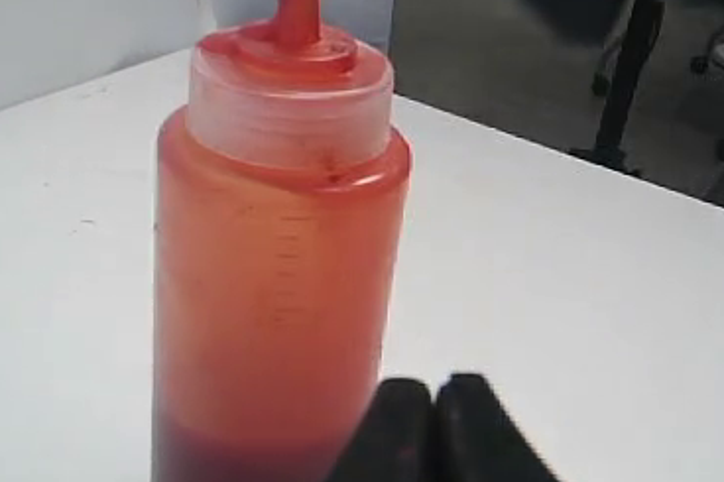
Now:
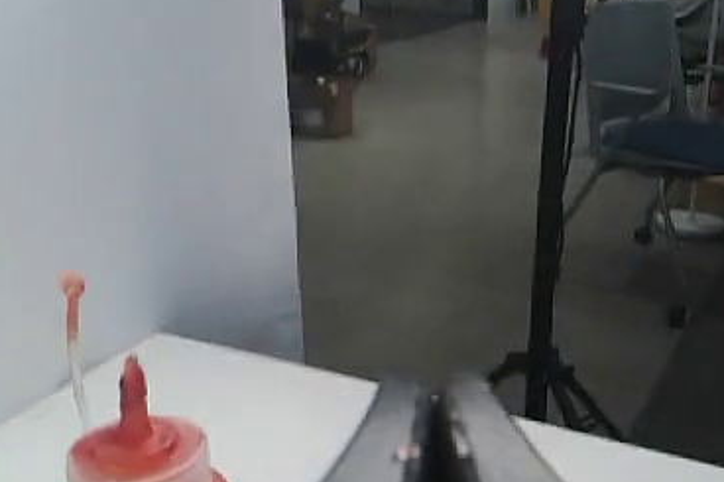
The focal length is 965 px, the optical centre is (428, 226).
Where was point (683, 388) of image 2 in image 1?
hidden
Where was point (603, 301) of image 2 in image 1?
[648, 125]
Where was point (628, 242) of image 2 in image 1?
[683, 70]
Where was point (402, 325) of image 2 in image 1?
hidden
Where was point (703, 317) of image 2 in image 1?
out of view
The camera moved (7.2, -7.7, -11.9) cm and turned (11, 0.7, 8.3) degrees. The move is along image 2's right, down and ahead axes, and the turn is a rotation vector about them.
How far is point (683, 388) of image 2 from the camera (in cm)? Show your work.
Same point in image 1: hidden, so can't triangulate
Depth ≈ 276.7 cm
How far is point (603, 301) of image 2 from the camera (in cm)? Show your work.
Same point in image 1: (648, 125)
Lens distortion: small
With the camera's turn undone = (648, 125) rotated by (-11, -0.7, -8.3) degrees = (631, 281)
Shift in x = 631 − 603 = 28 px
Pixels from centre = 631 − 428 = 203 px
Depth = (focal length × move right − pixels from centre × move ahead) / shift = (965 × 7.2 − 203 × (-11.9)) / 28 = (6948 − (-2415.7)) / 28 = 9363.7 / 28 = 334.4 cm
